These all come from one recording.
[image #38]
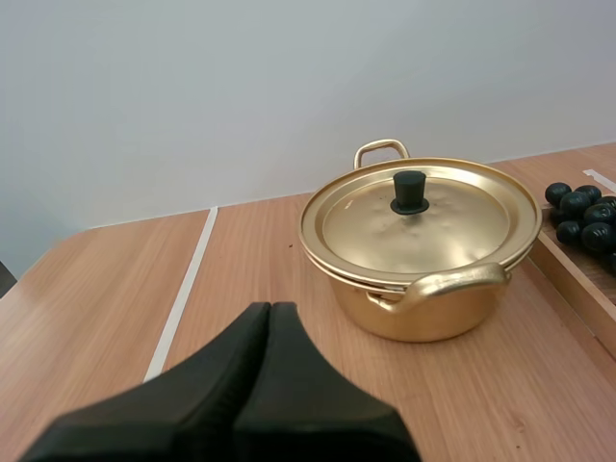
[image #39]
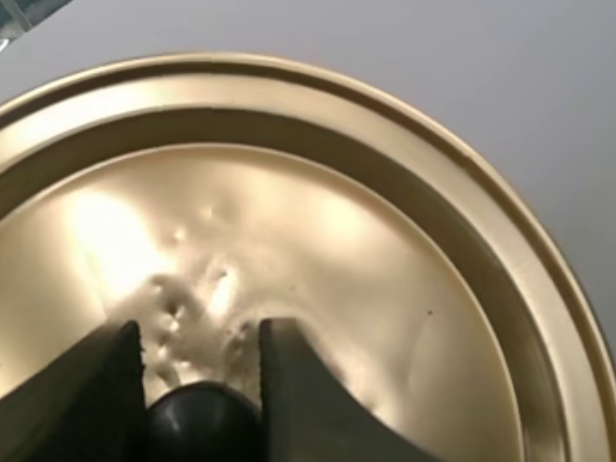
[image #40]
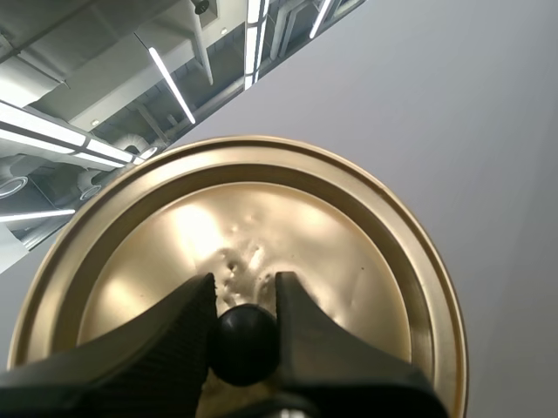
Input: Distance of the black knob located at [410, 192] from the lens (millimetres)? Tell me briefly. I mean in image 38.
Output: The depth is 260 millimeters.
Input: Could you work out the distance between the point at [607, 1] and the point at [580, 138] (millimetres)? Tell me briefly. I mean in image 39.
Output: 104 millimeters or so.
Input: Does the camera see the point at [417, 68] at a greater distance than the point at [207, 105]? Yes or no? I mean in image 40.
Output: No
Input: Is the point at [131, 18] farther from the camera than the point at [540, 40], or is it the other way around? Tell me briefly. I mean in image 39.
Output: The more distant is the point at [540, 40].
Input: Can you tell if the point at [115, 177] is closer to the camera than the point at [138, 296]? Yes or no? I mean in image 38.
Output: No
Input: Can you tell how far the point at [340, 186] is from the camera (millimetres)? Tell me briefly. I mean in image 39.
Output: I'd say 165 millimeters.
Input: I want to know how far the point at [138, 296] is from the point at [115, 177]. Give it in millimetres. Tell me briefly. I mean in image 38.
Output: Straight line: 192 millimeters.
